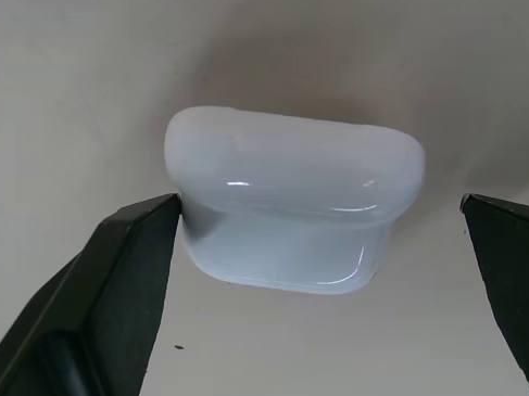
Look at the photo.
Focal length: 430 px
Query: Teleop here, how wide is the white case so I can set the jaws?
a: 2.3 cm b: 4.6 cm
Result: b
Query: Report the depth value at the white case.
a: 34.4 cm b: 8.3 cm c: 16.9 cm d: 4.1 cm
Result: b
